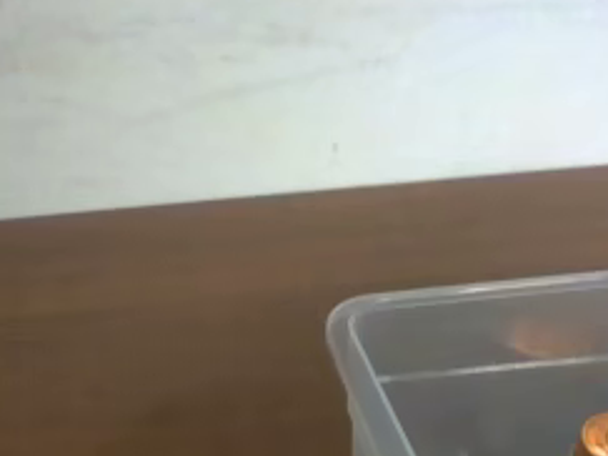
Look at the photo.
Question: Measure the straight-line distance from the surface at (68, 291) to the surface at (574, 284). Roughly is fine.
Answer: 0.31 m.

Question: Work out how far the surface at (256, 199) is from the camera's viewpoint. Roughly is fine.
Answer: 0.63 m.

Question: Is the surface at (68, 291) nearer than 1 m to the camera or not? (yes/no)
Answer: Yes.

